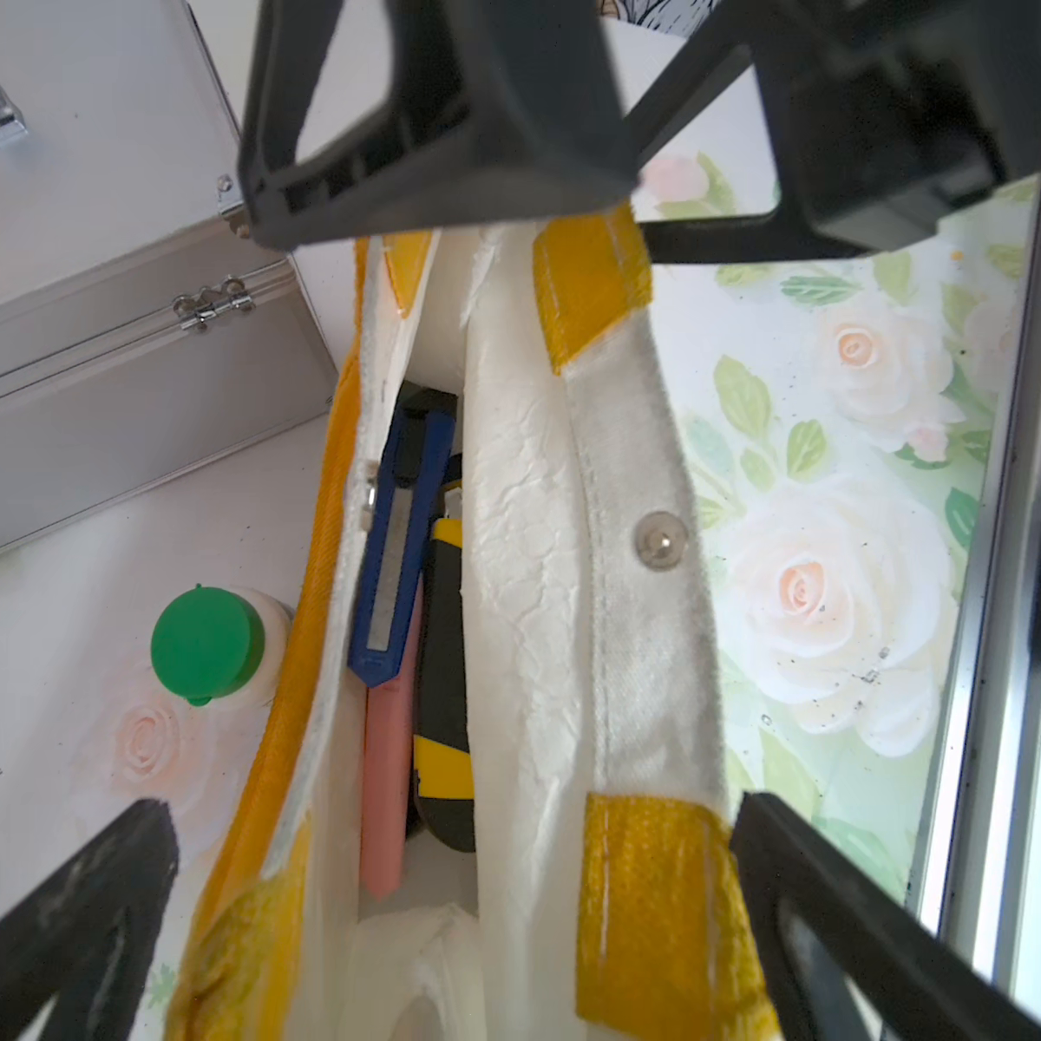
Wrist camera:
**Question:** Tell me the width of the green cap in the real world. Use millimeters. Roughly is fine.
**Answer:** Looks like 42 millimetres.

**Question:** please estimate depth for the green cap
Use millimeters. Roughly is fine.
**Answer:** The green cap sits about 227 millimetres away.

